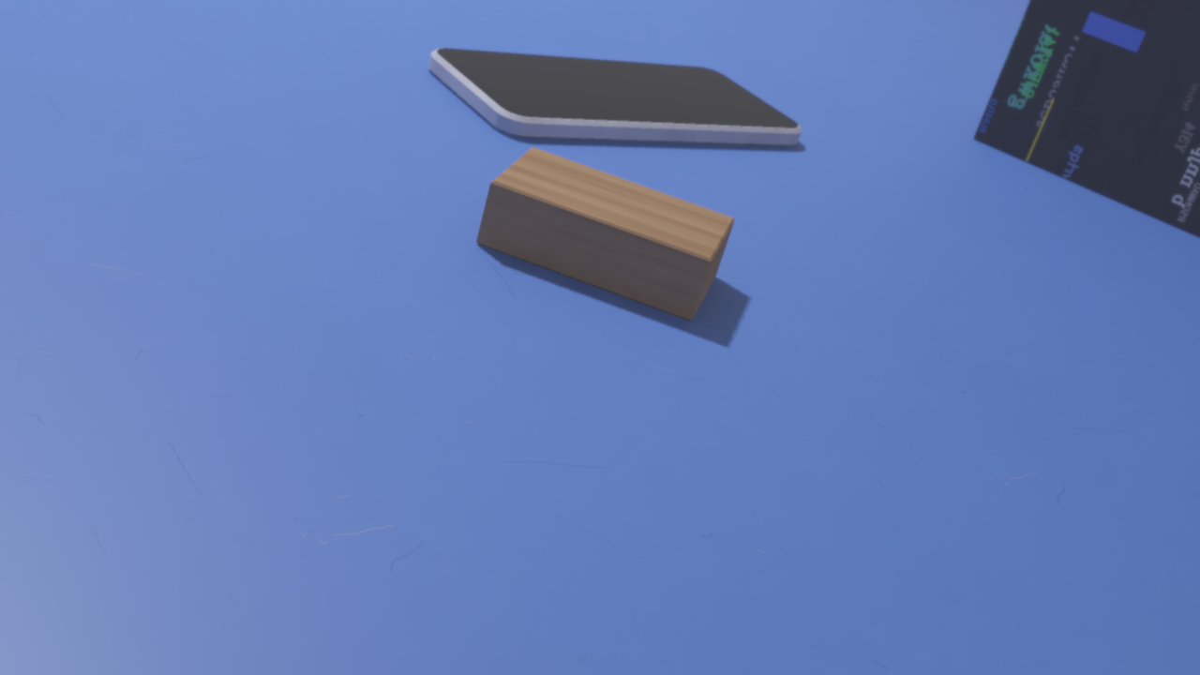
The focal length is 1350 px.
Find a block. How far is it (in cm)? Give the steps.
Location: (606, 232)
Edges: (489, 190), (716, 271)
Apparent size = √((716 - 489)² + (271 - 190)²) = 241 px
True size ≈ 7.0 cm
Distance = focal length × true size / apparent size = 1350 × 7.0 / 241 = 39.2 cm
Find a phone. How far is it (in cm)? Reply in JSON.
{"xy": [609, 99], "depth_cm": 52.9}
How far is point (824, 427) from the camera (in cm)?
35.6
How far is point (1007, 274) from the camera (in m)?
0.498
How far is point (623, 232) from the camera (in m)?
0.385
